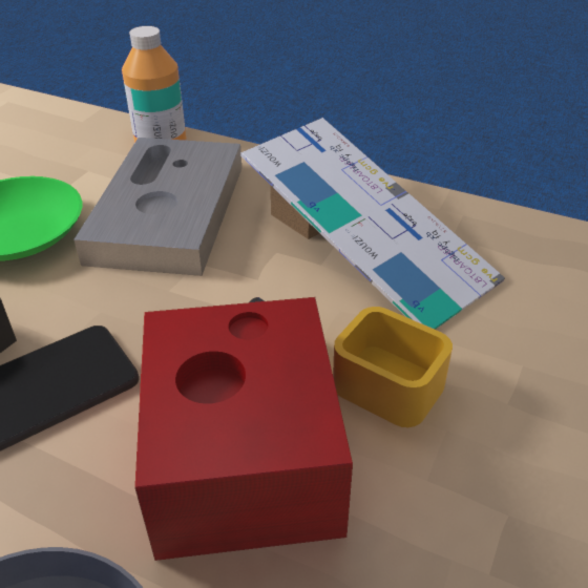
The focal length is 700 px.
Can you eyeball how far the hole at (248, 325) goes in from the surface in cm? 0.5cm
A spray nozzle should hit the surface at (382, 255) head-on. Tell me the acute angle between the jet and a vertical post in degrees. 15 degrees
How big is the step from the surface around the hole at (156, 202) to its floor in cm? 0.6cm
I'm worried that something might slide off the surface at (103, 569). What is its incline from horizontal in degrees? 82 degrees
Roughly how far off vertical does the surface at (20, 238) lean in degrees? 90 degrees
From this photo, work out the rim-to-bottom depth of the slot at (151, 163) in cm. 1.8cm
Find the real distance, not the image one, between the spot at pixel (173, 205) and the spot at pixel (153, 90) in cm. 15.0cm
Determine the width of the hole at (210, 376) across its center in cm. 4.3cm
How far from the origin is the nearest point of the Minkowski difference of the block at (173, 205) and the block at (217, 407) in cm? 12.5cm
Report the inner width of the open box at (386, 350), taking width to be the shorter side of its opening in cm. 4.9cm
